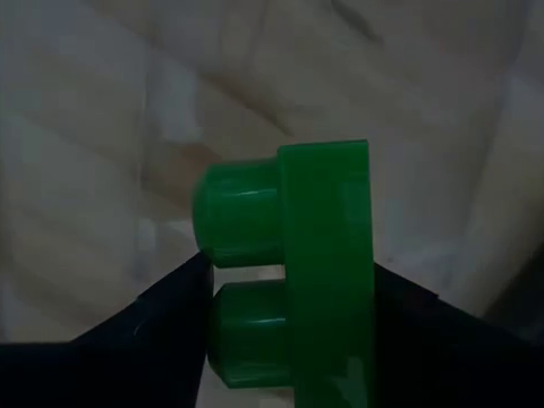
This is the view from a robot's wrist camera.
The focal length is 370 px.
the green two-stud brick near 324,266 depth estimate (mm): 81
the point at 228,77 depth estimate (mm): 150
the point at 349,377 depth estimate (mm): 82
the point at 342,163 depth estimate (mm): 81
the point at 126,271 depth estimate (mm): 165
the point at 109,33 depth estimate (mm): 142
